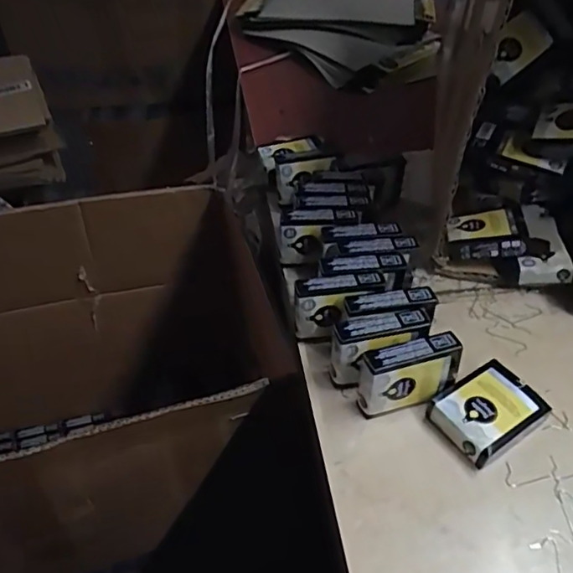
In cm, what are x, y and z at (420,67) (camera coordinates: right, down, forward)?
(20.8, -34.1, 87.9)

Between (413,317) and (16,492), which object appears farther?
(16,492)

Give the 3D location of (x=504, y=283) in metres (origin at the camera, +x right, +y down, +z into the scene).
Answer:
(0.205, -0.003, 0.531)

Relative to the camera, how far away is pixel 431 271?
56.3 centimetres

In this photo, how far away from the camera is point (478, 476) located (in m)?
0.40

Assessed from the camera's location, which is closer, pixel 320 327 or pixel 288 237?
pixel 320 327

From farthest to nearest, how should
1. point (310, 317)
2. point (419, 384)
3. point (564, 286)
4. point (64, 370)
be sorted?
point (64, 370)
point (564, 286)
point (310, 317)
point (419, 384)

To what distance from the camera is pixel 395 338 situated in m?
0.42

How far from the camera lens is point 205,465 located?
1.920 feet

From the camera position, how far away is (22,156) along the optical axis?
1.00m

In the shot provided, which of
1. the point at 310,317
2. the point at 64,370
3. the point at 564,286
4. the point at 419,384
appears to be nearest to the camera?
the point at 419,384

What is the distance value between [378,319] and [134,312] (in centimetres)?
52.1

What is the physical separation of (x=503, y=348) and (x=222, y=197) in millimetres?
413

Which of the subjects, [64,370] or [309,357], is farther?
[64,370]

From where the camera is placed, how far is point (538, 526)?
14.50 inches

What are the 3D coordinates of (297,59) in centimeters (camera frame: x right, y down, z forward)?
(1.9, -38.5, 95.5)

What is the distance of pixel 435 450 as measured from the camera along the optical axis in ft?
1.35

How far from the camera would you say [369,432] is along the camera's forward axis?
424mm

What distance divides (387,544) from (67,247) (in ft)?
1.86

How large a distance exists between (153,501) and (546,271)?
0.45 metres

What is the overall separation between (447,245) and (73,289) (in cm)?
53.0

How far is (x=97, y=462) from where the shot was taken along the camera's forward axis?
49.2cm
